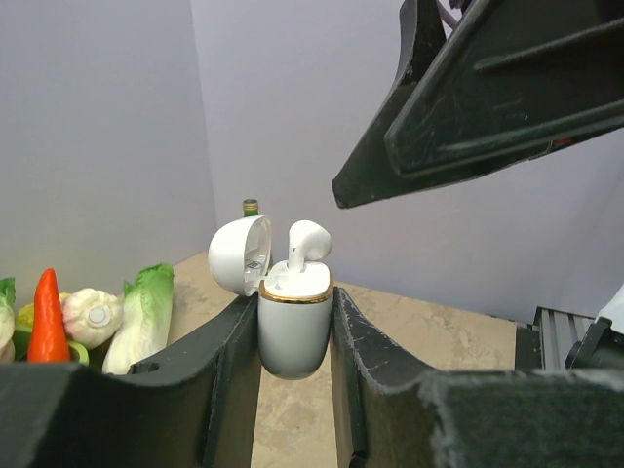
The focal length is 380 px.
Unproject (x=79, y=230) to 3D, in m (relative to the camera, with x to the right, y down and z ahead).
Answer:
(-0.412, -0.011, 0.650)

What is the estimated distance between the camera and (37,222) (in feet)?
1.931

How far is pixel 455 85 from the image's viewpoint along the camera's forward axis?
10.4 centimetres

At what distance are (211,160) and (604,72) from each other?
2.887 ft

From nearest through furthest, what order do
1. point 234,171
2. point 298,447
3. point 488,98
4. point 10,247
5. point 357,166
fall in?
point 488,98 → point 357,166 → point 298,447 → point 10,247 → point 234,171

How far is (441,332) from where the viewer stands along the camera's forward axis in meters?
0.621

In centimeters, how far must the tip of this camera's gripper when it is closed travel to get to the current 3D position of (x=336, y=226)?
66.0

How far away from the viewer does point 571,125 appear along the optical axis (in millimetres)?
104

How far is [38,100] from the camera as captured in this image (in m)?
0.564

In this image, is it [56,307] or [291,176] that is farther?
[291,176]

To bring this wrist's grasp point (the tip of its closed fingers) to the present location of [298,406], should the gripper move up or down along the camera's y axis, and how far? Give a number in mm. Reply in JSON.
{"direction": "down", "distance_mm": 189}

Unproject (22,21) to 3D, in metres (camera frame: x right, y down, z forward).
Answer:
(-0.417, -0.304, 0.533)

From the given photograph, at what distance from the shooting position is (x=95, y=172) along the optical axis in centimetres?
65.9

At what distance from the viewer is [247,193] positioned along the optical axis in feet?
2.919

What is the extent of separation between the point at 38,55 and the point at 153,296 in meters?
0.395

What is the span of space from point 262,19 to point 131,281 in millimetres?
574

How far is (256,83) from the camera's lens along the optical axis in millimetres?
779

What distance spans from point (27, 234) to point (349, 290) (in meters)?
0.563

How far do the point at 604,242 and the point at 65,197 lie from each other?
872mm

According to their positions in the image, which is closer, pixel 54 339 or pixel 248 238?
pixel 248 238

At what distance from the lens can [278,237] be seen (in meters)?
0.889

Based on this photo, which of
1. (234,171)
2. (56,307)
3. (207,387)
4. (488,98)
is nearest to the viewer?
(207,387)

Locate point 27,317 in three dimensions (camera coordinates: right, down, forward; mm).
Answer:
(-423, 117, 548)

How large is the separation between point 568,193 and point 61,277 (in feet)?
2.749

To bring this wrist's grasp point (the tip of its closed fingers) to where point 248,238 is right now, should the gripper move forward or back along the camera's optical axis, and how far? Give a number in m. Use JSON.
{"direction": "back", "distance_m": 0.030}

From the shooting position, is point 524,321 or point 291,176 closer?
point 524,321

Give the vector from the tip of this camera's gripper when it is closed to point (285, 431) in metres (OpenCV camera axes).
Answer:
(-0.031, 0.203, 0.295)
